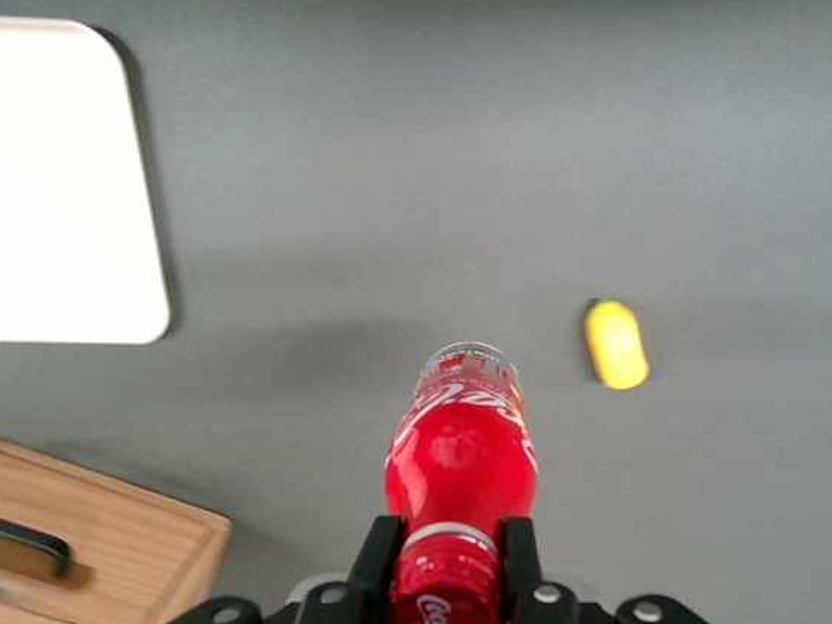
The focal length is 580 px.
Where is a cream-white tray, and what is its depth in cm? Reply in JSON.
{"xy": [68, 188], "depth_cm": 48.7}
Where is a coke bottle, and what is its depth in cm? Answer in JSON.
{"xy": [459, 458], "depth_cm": 16.1}
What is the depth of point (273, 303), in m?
0.53
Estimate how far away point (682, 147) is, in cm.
49.0
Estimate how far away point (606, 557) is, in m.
0.66
